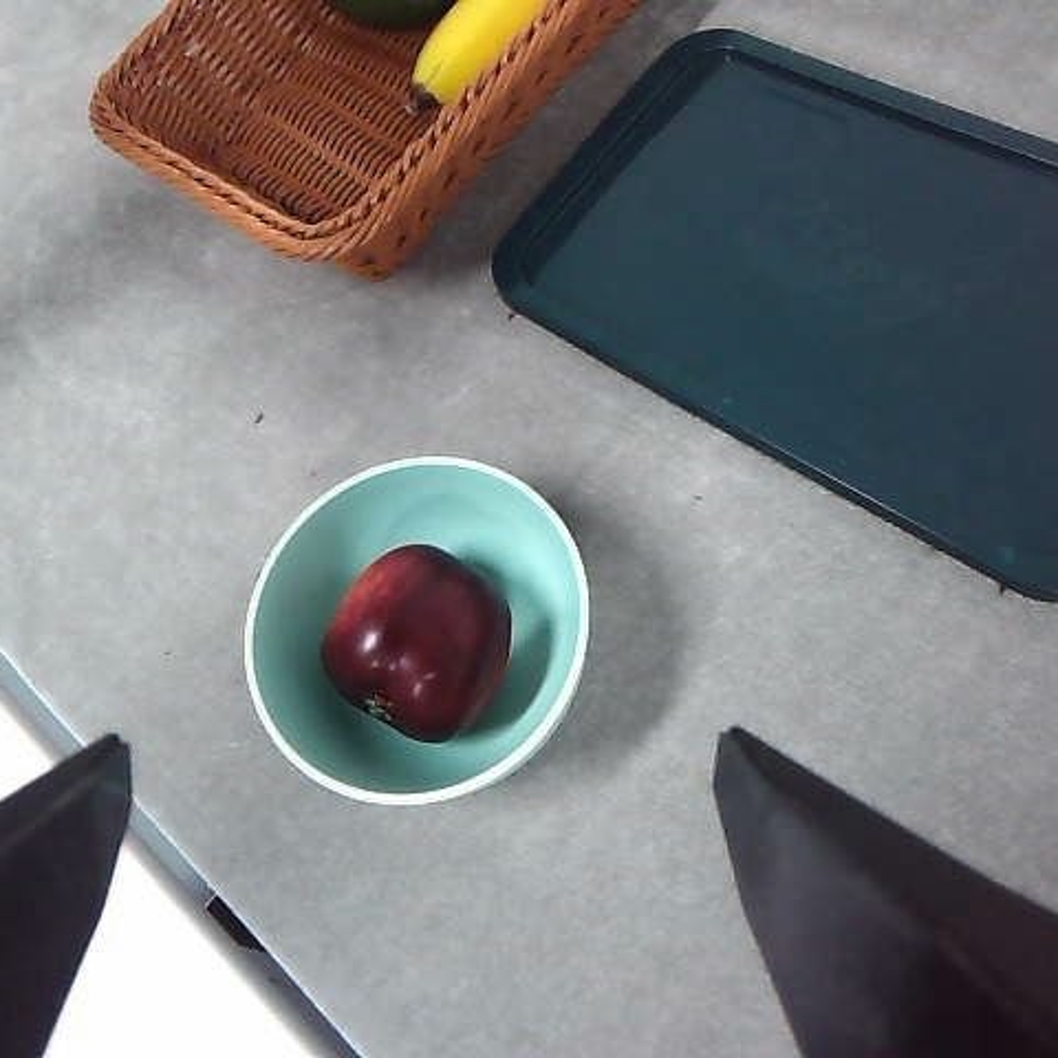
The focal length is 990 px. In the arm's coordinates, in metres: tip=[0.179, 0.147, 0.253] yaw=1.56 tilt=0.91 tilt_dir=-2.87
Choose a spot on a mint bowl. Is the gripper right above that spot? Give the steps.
Mint bowl: at (549, 578)
Going straight down, the gripper lands at: (661, 946)
Offset right in the picture ≈ -0.024 m
Offset up in the picture ≈ 0.121 m
Picture right, in the arm's axes = (cos(yaw), sin(yaw)) = (cos(1.56), sin(1.56)) = (0.011, 1.000)
Picture up, in the arm's axes = (-sin(yaw), cos(yaw)) = (-1.000, 0.011)
Move = offset right · picture right + offset up · picture up = -0.024 · (0.011, 1.000) + 0.121 · (-1.000, 0.011) = (-0.121, -0.023) m
New position = tip + move = (0.179, 0.147) + (-0.121, -0.023) = (0.058, 0.124) m
Length of the move = √((-0.121)² + (-0.023)²) = 0.123 m
Lined up (within 0.02 m)? 0.123 ≥ 0.02, so no
